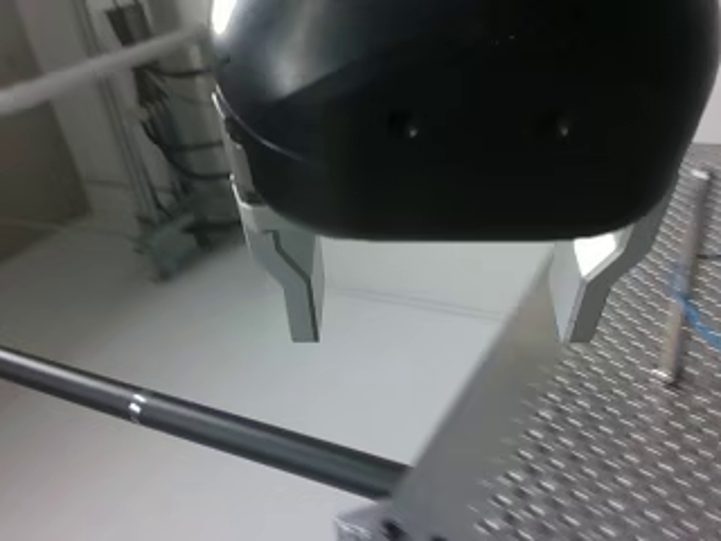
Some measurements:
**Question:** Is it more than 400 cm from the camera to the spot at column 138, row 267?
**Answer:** no

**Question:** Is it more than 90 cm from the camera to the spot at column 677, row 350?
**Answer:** no

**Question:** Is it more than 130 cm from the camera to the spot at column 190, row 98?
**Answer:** yes

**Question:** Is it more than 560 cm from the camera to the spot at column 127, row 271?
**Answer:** no

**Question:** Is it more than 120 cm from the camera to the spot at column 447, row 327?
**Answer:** yes

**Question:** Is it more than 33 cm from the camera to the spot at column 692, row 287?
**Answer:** yes

